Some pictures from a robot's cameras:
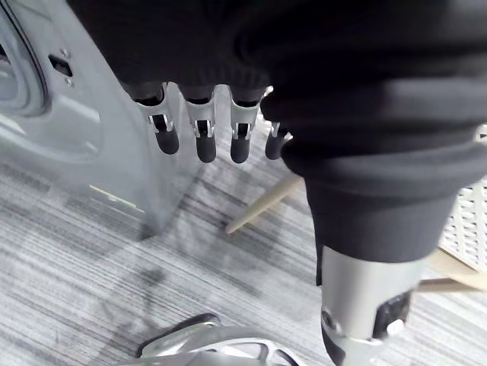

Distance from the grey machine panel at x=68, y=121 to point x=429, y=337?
Best guess: 95.3 cm.
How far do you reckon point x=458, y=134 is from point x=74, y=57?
I get 25.6 cm.
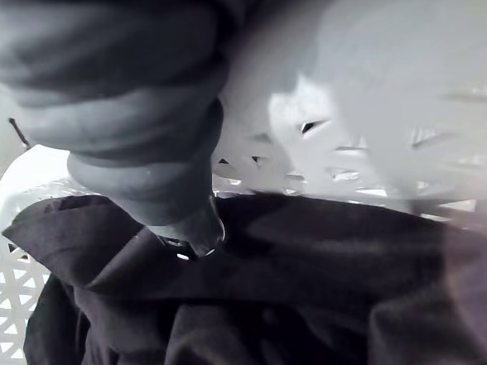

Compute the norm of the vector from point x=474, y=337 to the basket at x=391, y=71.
Looks like 7.9 cm.
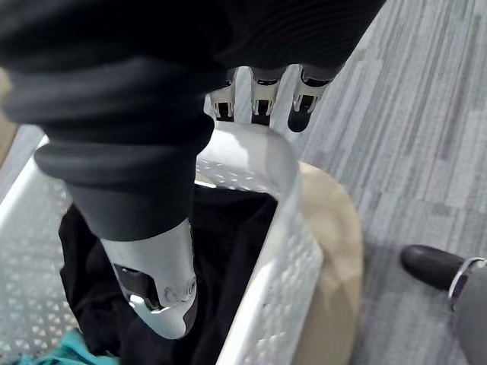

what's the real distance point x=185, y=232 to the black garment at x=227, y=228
About 15.0 cm, straight-line.
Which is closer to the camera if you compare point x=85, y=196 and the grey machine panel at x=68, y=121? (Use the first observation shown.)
Closer: the grey machine panel at x=68, y=121
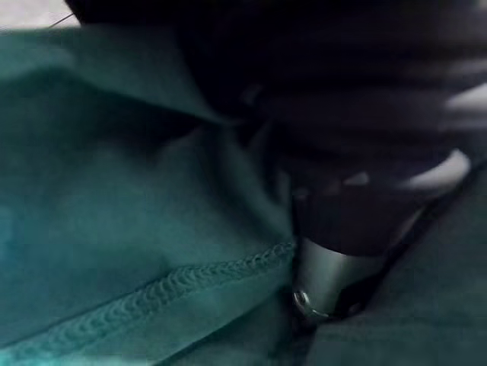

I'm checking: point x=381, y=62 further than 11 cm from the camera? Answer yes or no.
No
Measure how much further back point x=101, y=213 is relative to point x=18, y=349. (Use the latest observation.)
About 2.1 cm further away.
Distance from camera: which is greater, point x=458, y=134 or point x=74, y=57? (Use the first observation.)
The more distant is point x=74, y=57.
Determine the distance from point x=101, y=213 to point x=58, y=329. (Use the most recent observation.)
My estimate is 3.4 cm.
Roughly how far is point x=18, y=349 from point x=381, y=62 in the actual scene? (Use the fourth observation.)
The distance is about 11.4 cm.
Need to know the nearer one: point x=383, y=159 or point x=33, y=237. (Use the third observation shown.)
Point x=33, y=237 is nearer the lens.
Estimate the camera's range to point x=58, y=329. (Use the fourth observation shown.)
The depth is 6.2 cm.
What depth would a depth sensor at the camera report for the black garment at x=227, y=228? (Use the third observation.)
It's roughly 21.4 cm from the lens.
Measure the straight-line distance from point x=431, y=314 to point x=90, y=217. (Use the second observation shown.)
Roughly 13.8 cm in a straight line.
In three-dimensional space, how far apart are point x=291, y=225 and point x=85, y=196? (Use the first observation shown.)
I get 53.0 cm.
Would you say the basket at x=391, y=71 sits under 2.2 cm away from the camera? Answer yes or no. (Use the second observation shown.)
No
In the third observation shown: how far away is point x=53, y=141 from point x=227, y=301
The distance is about 18.5 cm.
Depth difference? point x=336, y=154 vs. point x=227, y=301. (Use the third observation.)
By about 43.8 cm.
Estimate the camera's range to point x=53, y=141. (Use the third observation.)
I'd estimate 4.8 cm.
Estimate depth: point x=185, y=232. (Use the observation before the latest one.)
I'd estimate 6.6 cm.
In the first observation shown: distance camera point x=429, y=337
Close to 63.9 cm.
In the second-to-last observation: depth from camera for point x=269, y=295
Roughly 10.6 cm.
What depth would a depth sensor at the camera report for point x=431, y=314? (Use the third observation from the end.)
7.5 cm or so.
